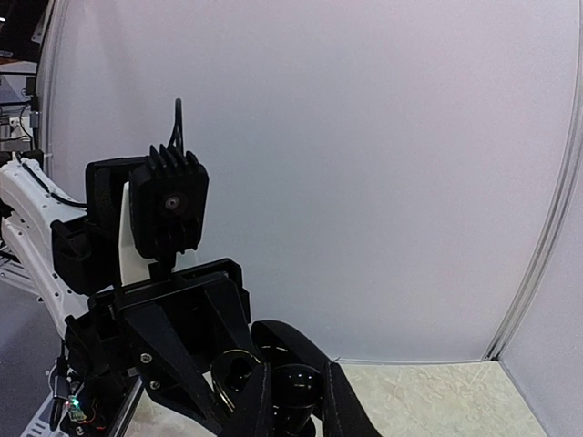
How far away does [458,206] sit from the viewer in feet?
1.629

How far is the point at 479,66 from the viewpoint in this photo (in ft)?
1.368

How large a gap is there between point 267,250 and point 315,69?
0.998 feet

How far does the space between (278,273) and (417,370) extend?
0.337 meters

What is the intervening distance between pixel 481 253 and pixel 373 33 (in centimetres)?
44.4

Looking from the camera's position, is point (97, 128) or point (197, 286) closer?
point (197, 286)

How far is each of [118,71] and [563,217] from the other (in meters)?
0.878

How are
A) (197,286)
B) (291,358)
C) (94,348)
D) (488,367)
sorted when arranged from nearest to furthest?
(291,358)
(197,286)
(94,348)
(488,367)

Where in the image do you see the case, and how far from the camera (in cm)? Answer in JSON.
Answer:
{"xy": [228, 374], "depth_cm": 11.1}

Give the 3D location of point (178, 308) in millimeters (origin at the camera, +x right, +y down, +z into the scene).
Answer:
(-64, 51, 162)

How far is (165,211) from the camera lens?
13.1 cm

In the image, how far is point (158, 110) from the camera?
45.1cm

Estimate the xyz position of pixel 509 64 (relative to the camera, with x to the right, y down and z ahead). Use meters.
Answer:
(0.383, -0.271, 0.411)

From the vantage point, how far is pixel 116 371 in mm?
150

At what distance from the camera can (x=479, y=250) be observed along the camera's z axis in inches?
20.66

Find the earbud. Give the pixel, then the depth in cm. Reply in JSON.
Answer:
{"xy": [301, 387], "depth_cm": 8.3}

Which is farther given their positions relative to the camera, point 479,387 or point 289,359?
point 479,387

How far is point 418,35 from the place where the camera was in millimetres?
407

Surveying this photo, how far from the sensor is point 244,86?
440 mm
